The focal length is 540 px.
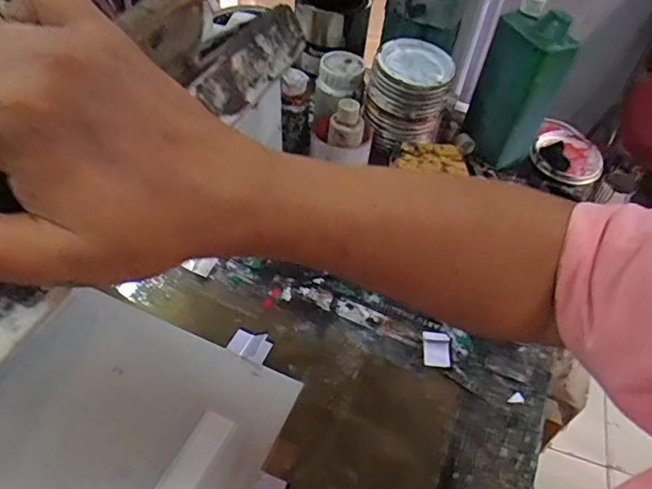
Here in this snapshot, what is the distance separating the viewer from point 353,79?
27.77 inches

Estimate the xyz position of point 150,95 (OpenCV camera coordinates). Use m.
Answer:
(-0.070, -0.059, 0.213)

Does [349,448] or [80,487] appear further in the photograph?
[349,448]

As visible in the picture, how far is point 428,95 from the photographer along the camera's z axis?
2.181ft

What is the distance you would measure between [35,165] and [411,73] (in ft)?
1.88

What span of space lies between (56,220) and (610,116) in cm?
201.2

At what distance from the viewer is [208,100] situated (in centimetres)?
27.8

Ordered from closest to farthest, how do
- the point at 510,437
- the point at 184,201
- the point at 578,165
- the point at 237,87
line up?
the point at 184,201, the point at 237,87, the point at 510,437, the point at 578,165

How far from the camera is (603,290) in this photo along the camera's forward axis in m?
0.30

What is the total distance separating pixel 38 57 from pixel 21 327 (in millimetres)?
96

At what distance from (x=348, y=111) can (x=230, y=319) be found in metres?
0.29

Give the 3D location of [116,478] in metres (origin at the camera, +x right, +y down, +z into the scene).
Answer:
(-0.181, 0.203, 0.464)

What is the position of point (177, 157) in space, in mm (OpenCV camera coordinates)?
(-58, -34, 209)

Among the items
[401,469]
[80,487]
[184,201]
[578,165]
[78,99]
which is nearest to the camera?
[78,99]

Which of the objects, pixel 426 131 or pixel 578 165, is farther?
pixel 578 165

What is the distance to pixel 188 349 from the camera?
1.763ft

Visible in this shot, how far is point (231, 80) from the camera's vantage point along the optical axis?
29.1 cm

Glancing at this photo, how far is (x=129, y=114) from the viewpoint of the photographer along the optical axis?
0.20 metres

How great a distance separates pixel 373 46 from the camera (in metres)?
0.78

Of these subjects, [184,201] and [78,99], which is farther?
[184,201]

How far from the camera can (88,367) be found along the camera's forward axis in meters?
0.51

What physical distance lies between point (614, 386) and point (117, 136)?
0.968 feet
